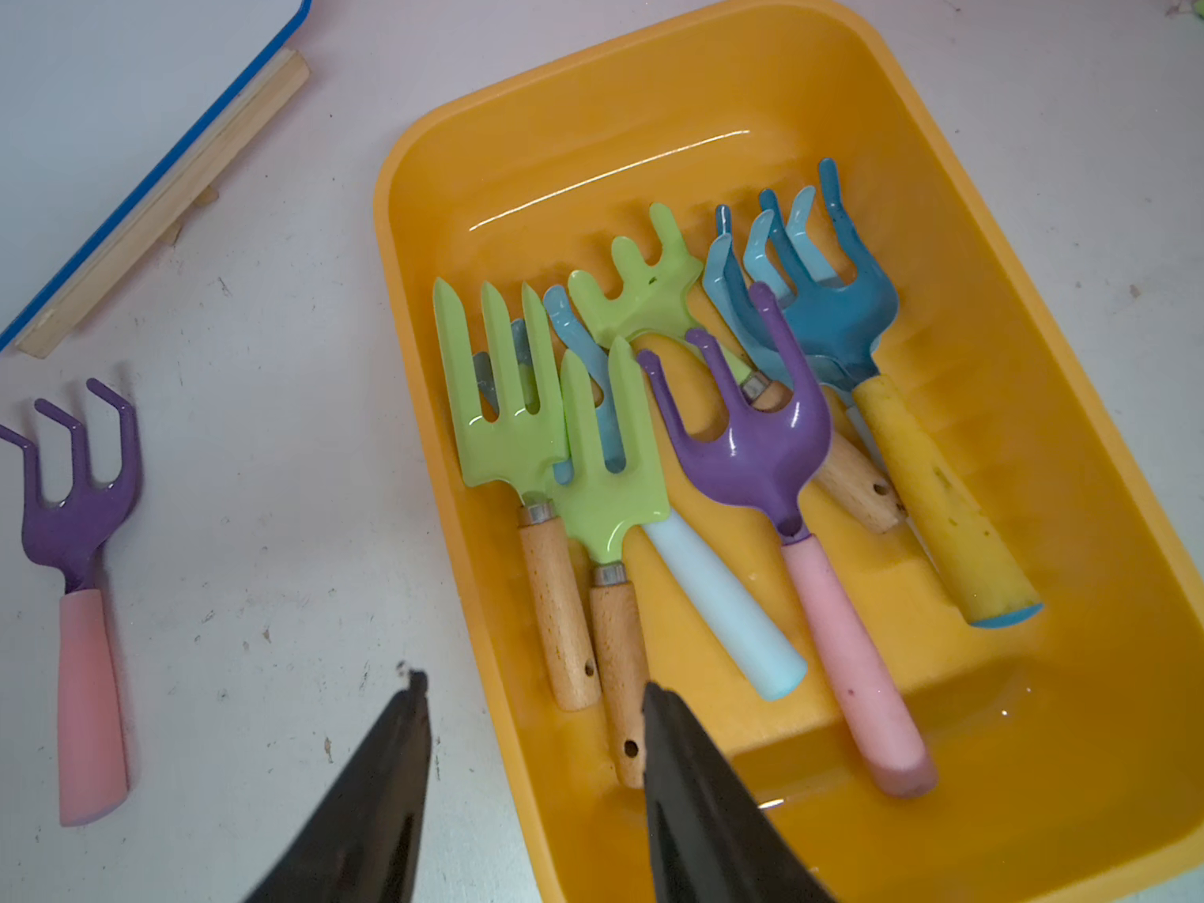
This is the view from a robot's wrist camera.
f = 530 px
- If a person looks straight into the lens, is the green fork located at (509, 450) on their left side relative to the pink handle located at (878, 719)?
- no
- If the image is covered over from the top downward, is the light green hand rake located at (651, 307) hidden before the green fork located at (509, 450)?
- yes
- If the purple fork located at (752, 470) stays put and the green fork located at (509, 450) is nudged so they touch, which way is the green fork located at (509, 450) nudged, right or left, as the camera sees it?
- right
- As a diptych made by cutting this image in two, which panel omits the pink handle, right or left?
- left
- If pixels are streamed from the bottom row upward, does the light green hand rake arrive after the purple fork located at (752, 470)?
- yes
